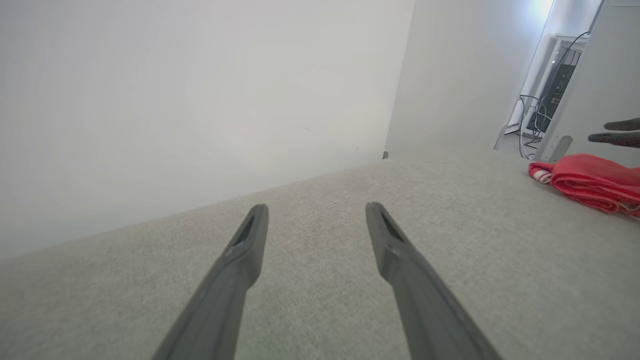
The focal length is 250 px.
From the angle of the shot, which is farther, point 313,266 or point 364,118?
point 364,118

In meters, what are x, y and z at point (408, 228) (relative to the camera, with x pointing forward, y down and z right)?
(0.246, 0.058, 0.088)

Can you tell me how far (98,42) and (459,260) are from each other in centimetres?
46.2

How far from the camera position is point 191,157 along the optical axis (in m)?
0.411

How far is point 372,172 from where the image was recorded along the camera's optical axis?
0.371 m

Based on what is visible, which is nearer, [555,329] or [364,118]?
[555,329]

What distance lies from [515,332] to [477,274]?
0.048 metres

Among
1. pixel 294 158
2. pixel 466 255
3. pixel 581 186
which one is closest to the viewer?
pixel 466 255

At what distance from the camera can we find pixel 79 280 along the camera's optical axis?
0.179 m

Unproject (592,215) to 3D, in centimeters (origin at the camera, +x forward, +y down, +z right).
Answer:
(29.3, 5.8, 34.2)

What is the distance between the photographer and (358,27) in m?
0.509

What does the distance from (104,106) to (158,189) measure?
0.143m

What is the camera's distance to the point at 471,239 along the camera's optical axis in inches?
9.28

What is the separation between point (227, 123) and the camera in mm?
426

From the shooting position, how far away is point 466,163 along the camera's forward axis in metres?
0.426

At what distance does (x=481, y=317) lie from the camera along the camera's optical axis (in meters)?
0.163

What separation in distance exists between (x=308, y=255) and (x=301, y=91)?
36.6 centimetres

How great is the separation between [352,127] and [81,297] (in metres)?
0.555

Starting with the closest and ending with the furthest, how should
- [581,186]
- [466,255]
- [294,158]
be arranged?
[466,255], [581,186], [294,158]

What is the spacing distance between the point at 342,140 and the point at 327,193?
323 millimetres

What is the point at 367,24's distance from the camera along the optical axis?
0.520 metres

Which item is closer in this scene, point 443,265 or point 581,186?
point 443,265

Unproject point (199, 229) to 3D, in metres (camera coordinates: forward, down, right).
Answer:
(0.239, 0.058, -0.119)
